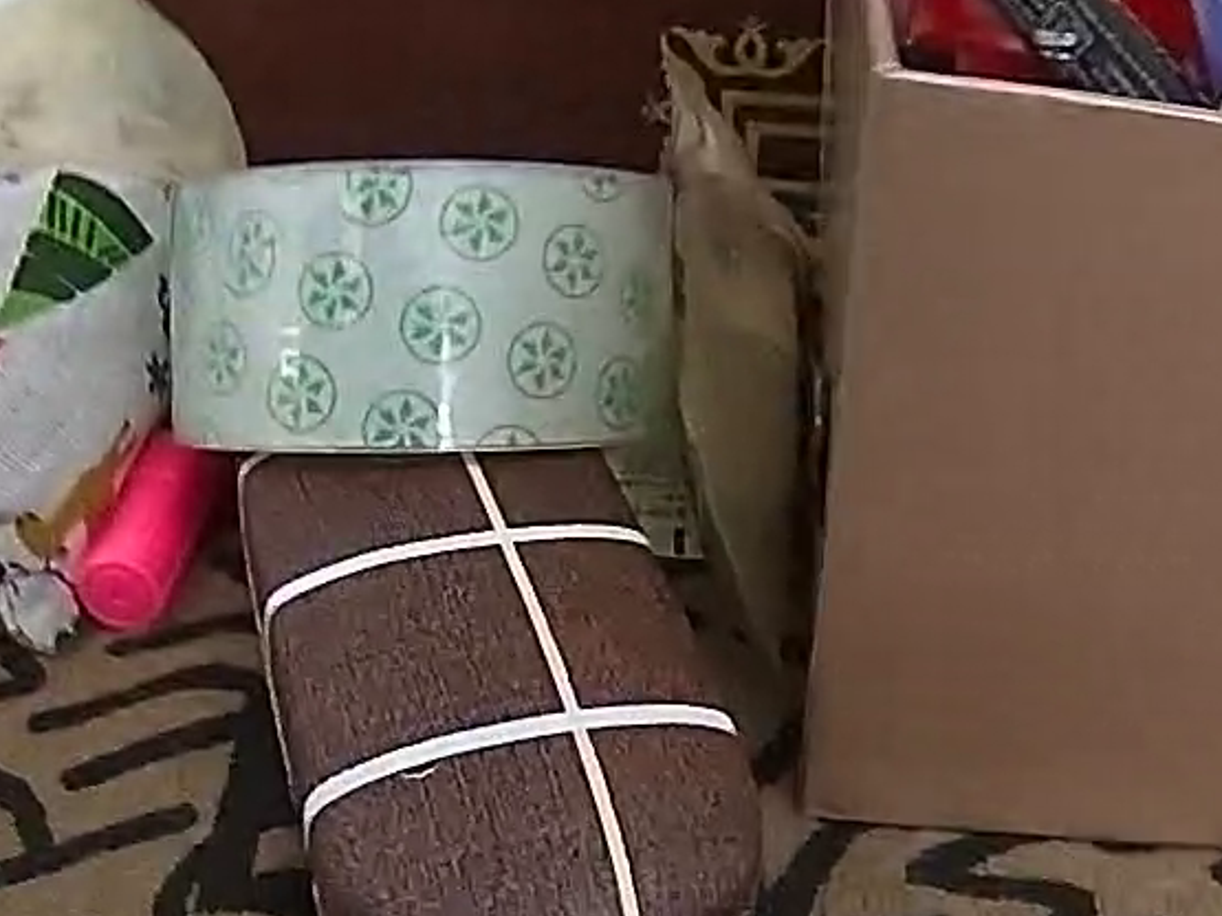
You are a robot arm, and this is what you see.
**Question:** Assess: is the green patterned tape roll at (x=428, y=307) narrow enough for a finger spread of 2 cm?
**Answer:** No

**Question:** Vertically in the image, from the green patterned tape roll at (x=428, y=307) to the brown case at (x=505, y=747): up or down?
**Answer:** Down

